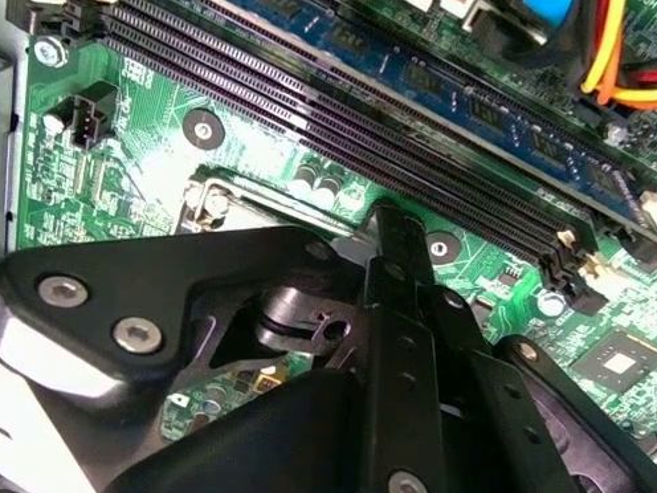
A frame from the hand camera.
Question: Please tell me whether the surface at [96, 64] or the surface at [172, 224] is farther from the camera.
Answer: The surface at [172, 224].

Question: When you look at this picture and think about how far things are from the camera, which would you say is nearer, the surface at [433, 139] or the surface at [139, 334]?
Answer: The surface at [139, 334].

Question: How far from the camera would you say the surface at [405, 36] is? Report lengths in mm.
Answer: 125 mm.

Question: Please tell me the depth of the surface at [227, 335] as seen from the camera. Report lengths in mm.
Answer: 108 mm.

